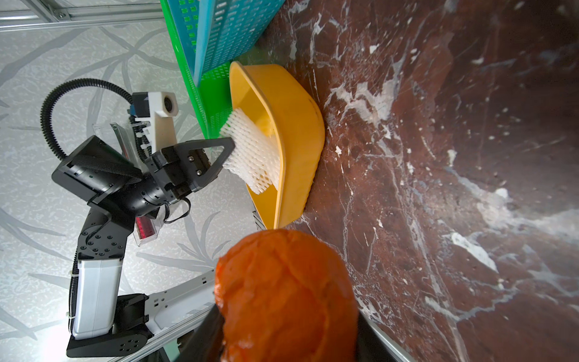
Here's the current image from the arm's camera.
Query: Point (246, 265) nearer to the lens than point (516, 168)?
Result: yes
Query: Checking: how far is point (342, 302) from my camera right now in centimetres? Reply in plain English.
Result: Point (342, 302) has a depth from the camera of 7 centimetres.
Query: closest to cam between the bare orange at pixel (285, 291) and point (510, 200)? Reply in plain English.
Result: When the bare orange at pixel (285, 291) and point (510, 200) are compared by distance to the camera, the closer is the bare orange at pixel (285, 291).
